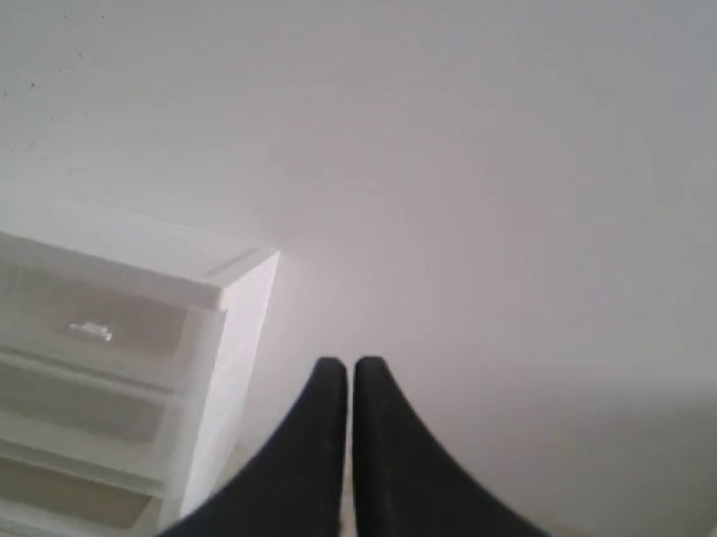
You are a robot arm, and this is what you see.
**Question:** Is there a cabinet in this image? (yes/no)
**Answer:** Yes.

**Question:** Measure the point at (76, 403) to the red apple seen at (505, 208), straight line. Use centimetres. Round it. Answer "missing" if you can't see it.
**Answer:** missing

**Question:** Can you tell how far the point at (226, 44) is from the camera in centimetres? Round it.
**Answer:** Close to 62 centimetres.

